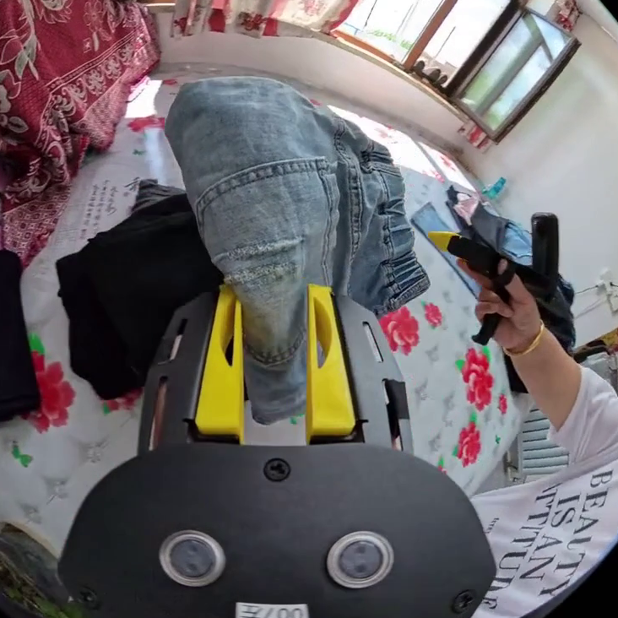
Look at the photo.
**How far is the flowered bed seen at (458,347) from where the picture was taken? Reply in plain English.**
Roughly 69.2 cm from the viewpoint.

**Which sits in front relative to the camera, point (416,103) or point (182,218)? Reply in plain English.**
I'd say point (182,218).

**How far back from the lens is point (418,210)? Reply in plain English.**
About 90.4 cm from the camera.

**What's the depth of point (322,437) in this frame? Reply in plain English.**
About 6.7 cm.

